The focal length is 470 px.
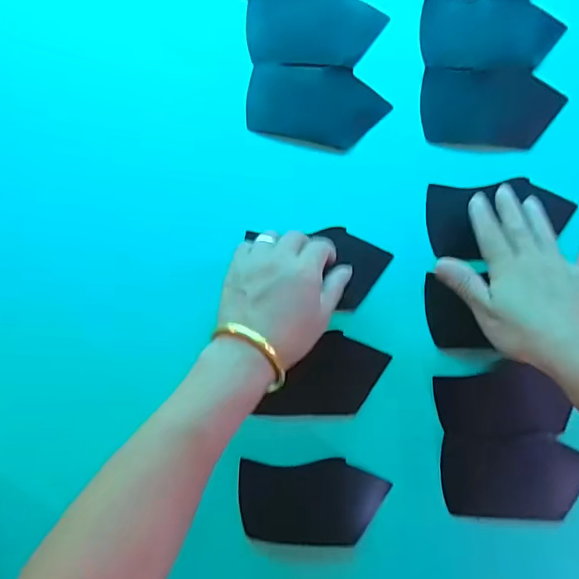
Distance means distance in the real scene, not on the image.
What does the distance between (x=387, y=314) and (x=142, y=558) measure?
0.890 feet

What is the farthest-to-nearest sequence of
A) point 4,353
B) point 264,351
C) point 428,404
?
1. point 4,353
2. point 428,404
3. point 264,351

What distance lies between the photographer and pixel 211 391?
319 millimetres

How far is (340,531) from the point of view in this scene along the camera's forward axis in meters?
0.423

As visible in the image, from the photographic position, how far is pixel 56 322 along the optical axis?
0.539 m

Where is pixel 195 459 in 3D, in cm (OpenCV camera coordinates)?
(-6.1, 11.1, 31.3)

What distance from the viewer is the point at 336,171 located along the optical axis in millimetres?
464

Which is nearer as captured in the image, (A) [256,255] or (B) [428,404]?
(A) [256,255]

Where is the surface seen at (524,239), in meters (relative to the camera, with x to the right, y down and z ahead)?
(0.195, -0.041, 0.382)

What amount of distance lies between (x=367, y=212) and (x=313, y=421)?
204 mm

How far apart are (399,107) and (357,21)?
0.097 metres

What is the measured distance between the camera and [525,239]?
0.382m

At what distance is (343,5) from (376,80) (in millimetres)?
85

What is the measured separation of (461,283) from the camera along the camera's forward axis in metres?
0.373

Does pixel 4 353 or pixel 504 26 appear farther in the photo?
pixel 4 353

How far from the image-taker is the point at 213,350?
13.42 inches

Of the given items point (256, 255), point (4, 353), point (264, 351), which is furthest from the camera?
point (4, 353)

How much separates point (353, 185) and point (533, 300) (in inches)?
8.01

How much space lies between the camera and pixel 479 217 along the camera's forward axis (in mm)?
403

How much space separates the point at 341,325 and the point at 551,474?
0.231m

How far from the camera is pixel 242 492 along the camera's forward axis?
43.2cm

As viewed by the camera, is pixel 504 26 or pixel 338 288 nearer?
pixel 338 288

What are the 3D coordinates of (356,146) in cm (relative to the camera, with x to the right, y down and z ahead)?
(6.5, -13.8, 45.7)
